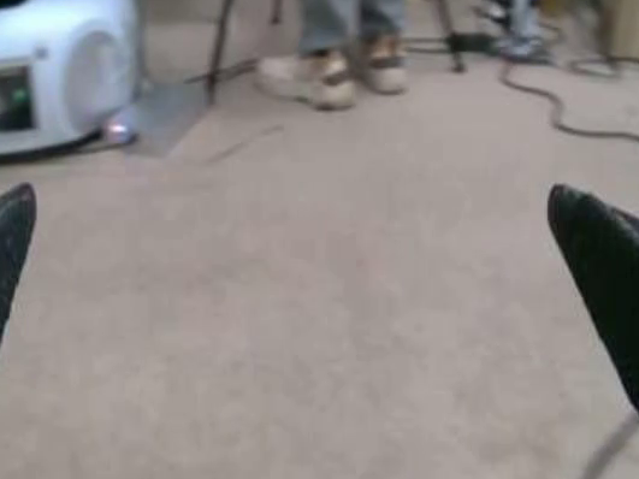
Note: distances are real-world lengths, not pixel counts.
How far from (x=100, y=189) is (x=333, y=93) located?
0.569m

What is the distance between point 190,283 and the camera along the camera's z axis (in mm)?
845

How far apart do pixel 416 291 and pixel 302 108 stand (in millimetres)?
580

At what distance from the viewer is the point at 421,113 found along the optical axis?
136.7cm

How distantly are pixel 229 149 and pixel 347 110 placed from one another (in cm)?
31.8

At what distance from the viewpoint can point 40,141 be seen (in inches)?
41.11

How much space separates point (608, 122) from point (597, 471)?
0.878 meters

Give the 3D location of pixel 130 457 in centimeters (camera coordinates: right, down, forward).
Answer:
(-20.2, 17.5, 61.4)

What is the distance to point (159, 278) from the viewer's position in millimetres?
843

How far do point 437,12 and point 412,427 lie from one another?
150.0 centimetres

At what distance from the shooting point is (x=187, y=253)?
0.901 meters

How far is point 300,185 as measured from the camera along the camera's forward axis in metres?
1.082

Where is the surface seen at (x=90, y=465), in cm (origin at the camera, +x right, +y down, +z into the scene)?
(-24.1, 17.9, 60.1)

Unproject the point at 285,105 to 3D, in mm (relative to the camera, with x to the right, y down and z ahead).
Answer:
(-81, -234, 1354)

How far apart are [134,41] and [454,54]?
0.851 m

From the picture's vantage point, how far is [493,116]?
1371mm

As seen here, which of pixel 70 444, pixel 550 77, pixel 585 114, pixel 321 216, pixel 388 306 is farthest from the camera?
pixel 550 77

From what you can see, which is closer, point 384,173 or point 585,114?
point 384,173

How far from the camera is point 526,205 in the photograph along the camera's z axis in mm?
1075

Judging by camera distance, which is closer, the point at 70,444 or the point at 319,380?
the point at 70,444

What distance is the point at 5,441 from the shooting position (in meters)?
0.612

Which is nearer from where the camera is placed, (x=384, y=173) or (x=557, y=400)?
(x=557, y=400)

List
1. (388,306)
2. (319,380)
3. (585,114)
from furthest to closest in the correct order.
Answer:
(585,114), (388,306), (319,380)
